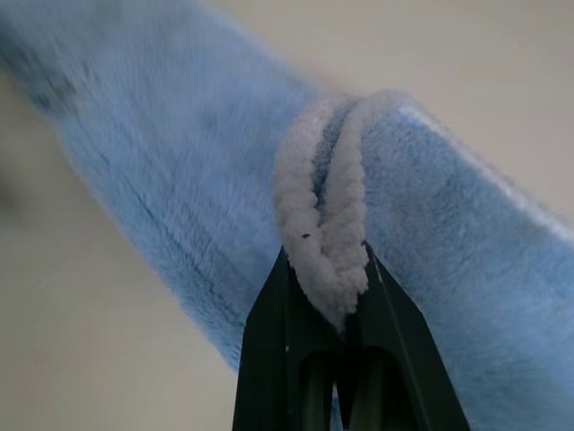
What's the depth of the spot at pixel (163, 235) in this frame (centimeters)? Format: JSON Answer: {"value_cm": 10.8}
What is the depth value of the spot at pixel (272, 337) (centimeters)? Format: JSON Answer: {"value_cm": 6.1}
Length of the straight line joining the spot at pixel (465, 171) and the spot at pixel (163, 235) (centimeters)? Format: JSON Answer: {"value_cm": 9.1}
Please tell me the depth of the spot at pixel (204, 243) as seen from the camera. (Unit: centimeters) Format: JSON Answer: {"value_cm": 10.2}
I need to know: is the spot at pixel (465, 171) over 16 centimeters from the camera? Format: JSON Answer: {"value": false}
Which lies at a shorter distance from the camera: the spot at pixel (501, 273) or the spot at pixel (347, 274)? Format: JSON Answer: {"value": "spot at pixel (347, 274)"}
